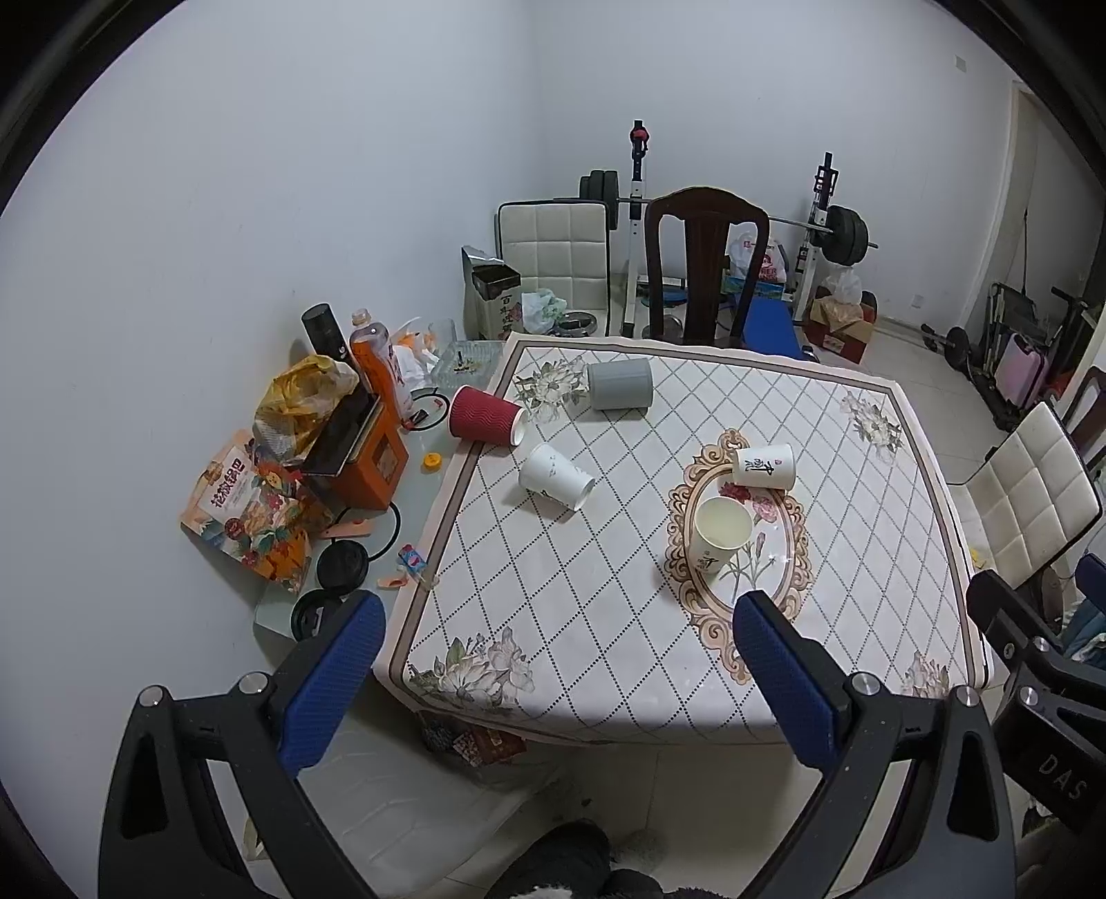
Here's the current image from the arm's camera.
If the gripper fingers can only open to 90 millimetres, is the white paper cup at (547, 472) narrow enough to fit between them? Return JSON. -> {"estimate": true}
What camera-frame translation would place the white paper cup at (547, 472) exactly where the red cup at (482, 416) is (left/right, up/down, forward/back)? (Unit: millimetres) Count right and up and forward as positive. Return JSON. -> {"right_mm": -102, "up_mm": 86, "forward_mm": 73}
